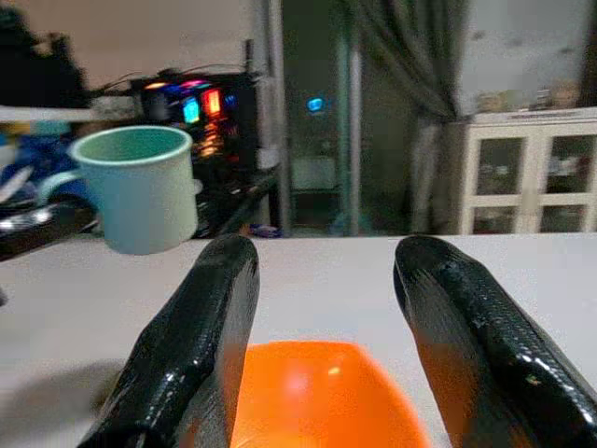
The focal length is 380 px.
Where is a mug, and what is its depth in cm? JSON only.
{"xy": [135, 172], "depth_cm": 24.9}
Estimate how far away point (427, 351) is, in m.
0.085
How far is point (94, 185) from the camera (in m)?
0.253
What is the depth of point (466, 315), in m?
0.065
